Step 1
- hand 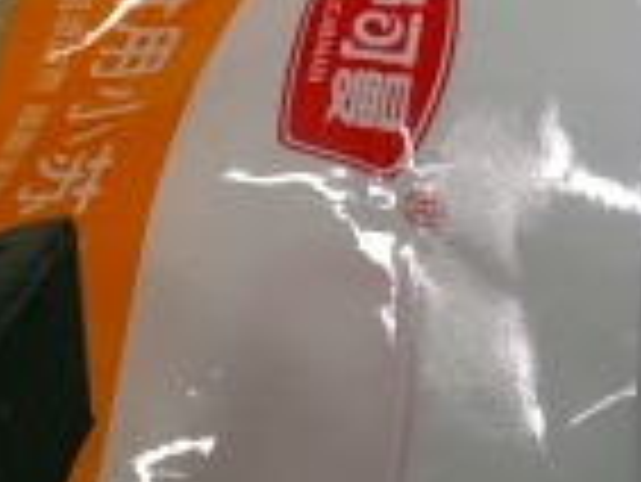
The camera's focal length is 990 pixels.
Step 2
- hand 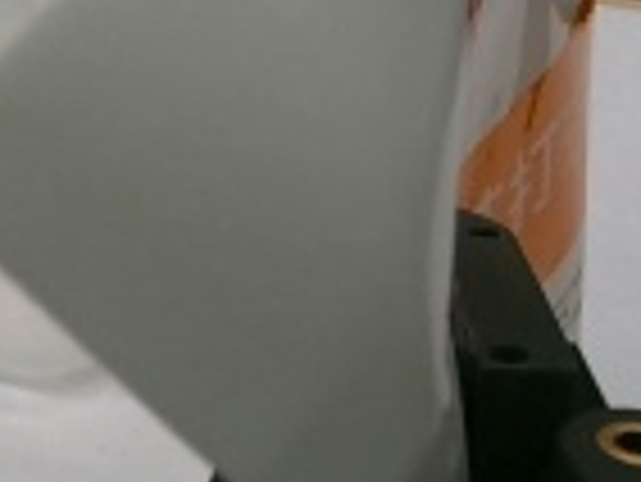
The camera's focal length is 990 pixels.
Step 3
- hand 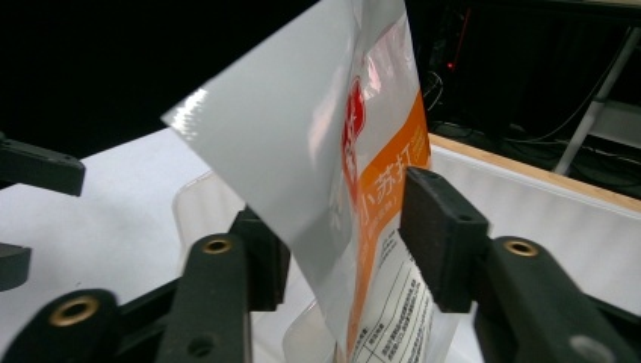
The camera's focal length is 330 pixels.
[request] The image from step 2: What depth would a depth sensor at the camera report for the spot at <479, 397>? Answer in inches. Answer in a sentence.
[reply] The distance from the camera to the spot at <479, 397> comes out to 3.1 inches.
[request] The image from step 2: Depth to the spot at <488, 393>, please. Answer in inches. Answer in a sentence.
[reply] The spot at <488, 393> sits 3.1 inches from the camera.
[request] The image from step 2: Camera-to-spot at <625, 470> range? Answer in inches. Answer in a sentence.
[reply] From where the picture was taken, the spot at <625, 470> is about 2.7 inches away.
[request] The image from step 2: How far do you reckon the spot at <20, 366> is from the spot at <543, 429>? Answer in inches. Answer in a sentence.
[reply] The 3D distance between the spot at <20, 366> and the spot at <543, 429> comes to 8.0 inches.
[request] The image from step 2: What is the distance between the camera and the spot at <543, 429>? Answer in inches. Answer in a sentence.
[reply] The camera sees the spot at <543, 429> at a depth of 3.1 inches.
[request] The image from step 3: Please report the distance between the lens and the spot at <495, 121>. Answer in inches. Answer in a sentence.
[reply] The distance from the camera to the spot at <495, 121> is 58.6 inches.
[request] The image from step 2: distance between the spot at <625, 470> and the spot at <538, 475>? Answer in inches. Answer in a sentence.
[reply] The spot at <538, 475> lies at a distance from the spot at <625, 470> of about 0.4 inches.
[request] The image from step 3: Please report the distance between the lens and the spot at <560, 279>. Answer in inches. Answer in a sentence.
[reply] The distance from the camera to the spot at <560, 279> comes out to 2.4 inches.
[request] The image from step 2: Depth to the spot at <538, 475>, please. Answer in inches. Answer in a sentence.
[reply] The spot at <538, 475> appears at a camera distance of 3.0 inches.
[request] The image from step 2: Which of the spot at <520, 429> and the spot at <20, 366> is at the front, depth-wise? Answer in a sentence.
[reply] When the spot at <520, 429> and the spot at <20, 366> are compared by distance to the camera, the closer is the spot at <520, 429>.
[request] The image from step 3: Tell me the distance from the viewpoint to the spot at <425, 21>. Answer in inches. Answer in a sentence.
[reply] The distance from the camera to the spot at <425, 21> comes out to 61.0 inches.
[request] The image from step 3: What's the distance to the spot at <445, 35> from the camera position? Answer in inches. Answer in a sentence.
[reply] The spot at <445, 35> sits 67.3 inches from the camera.
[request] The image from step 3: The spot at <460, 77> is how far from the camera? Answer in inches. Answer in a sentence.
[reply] Seen from the camera, the spot at <460, 77> lies at a depth of 68.4 inches.
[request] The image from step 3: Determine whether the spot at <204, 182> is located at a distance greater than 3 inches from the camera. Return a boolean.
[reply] True
